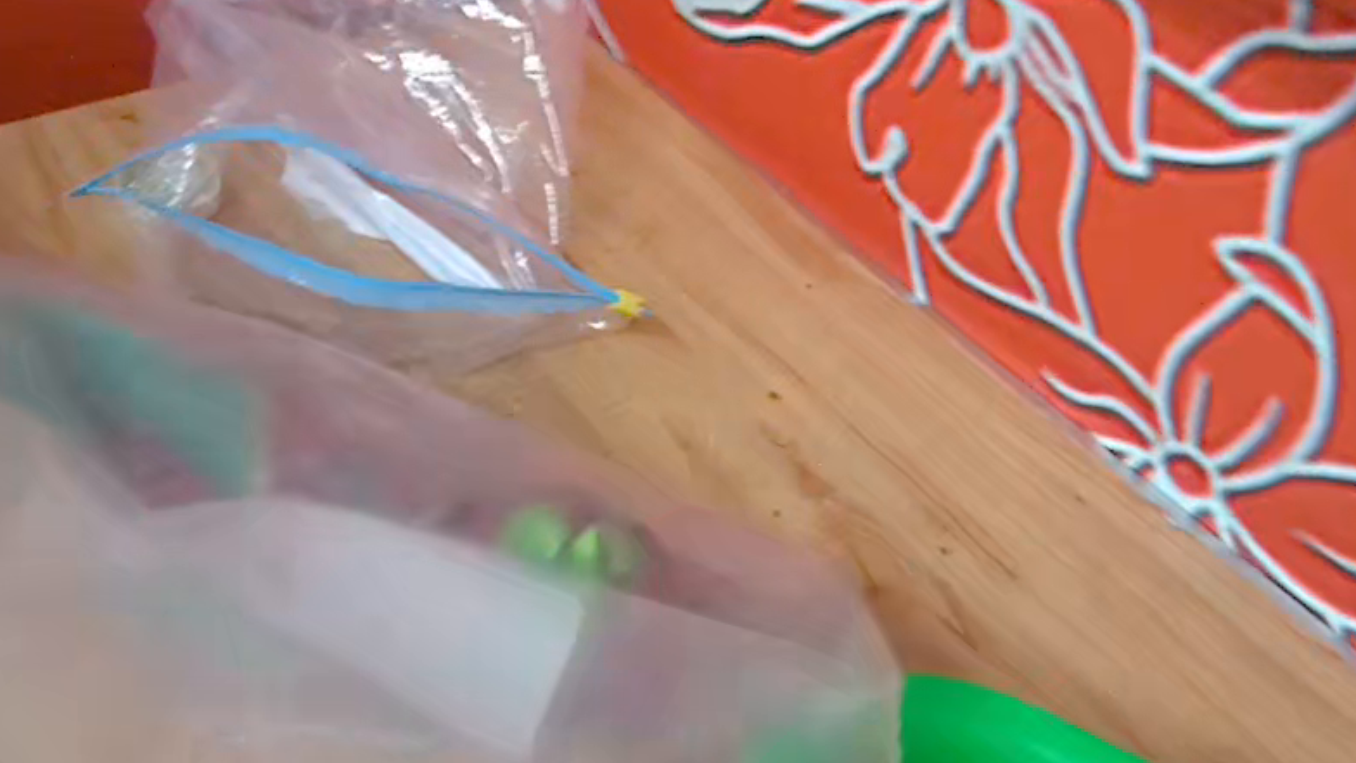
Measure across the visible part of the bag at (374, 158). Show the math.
True size ≈ 20.7 cm
Opposite edges: (127, 200), (569, 126)
Apparent size = √((569 − 127)² + (200 − 126)²) = 448 px
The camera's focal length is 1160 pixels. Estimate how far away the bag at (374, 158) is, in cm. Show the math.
Depth = focal length × true size / apparent size = 1160 × 20.7 / 448 = 53.6 cm
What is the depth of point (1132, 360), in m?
0.564
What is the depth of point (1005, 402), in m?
0.575
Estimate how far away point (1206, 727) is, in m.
0.468
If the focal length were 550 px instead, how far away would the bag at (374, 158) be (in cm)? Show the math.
Depth = focal length × true size / apparent size = 550 × 20.7 / 448 = 25.4 cm
